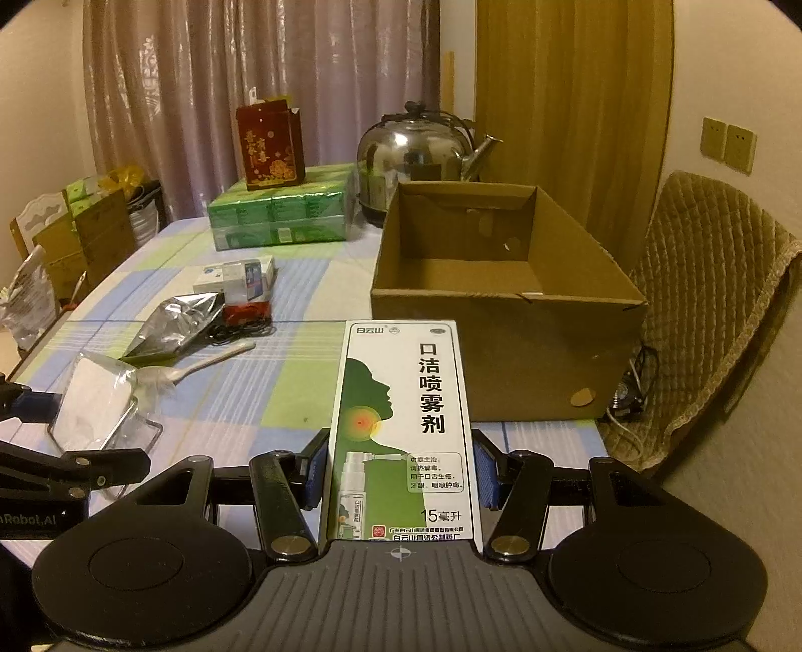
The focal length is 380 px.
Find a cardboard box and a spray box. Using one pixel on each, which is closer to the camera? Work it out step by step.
Cardboard box: at (547, 313), depth ≈ 24.8 cm
Spray box: at (399, 474), depth ≈ 11.6 cm
Compare the depths: 11.6 < 24.8
Closer to the camera: spray box
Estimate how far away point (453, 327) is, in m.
0.16
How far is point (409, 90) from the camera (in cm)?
126.9
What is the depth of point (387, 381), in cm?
14.3
